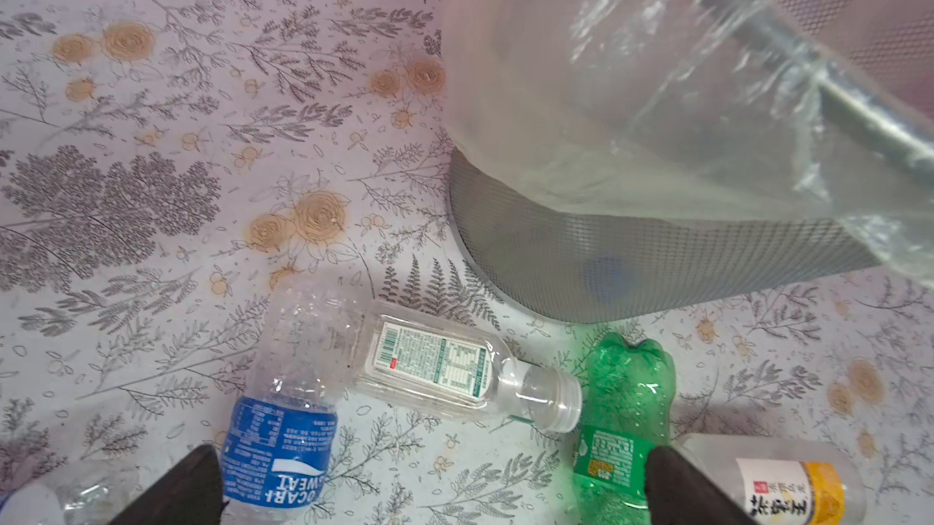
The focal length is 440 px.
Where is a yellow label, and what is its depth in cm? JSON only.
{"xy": [825, 478], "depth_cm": 31.5}
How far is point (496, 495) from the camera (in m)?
0.318
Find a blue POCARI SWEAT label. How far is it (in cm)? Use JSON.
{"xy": [275, 451], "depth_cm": 24.3}
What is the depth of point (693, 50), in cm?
11.1
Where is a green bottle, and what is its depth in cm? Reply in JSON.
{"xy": [630, 375], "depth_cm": 32.4}
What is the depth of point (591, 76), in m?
0.124
